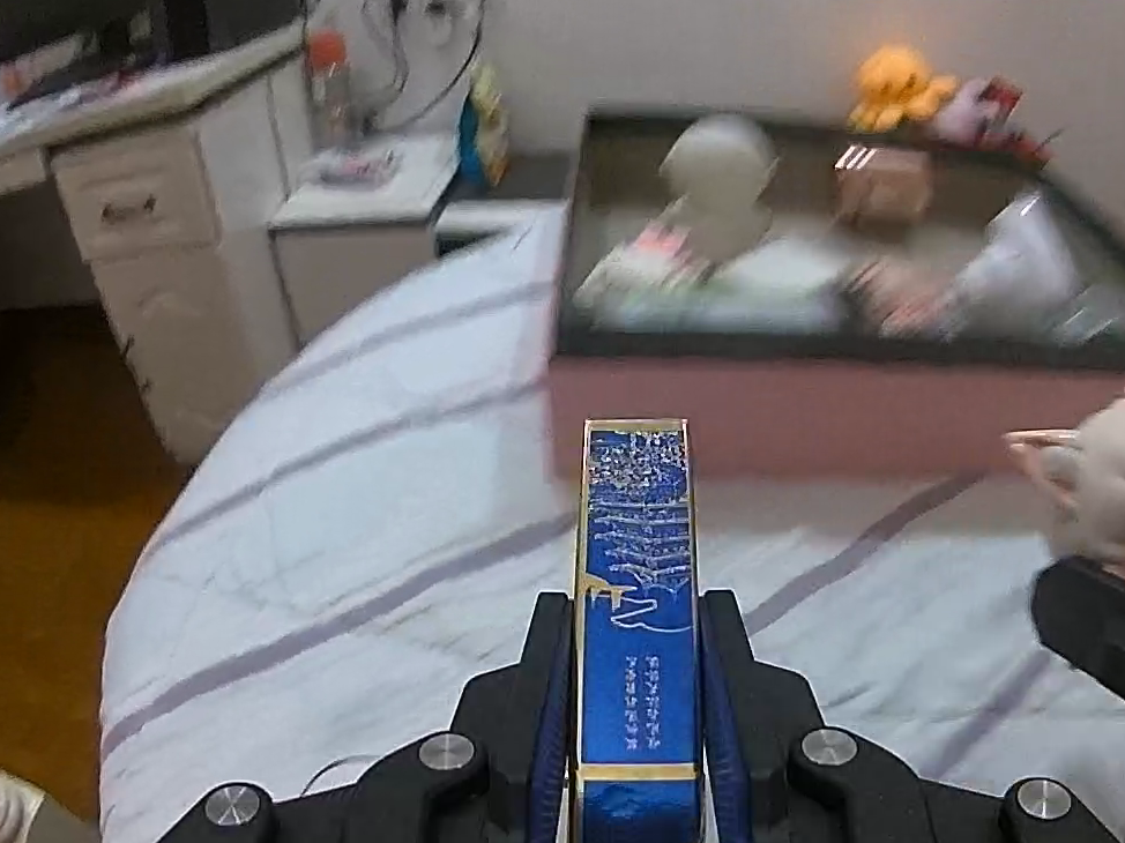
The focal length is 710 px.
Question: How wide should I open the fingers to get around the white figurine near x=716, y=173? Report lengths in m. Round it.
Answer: Around 0.04 m, I'd say.

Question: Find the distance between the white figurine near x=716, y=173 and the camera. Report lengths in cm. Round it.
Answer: Roughly 30 cm.

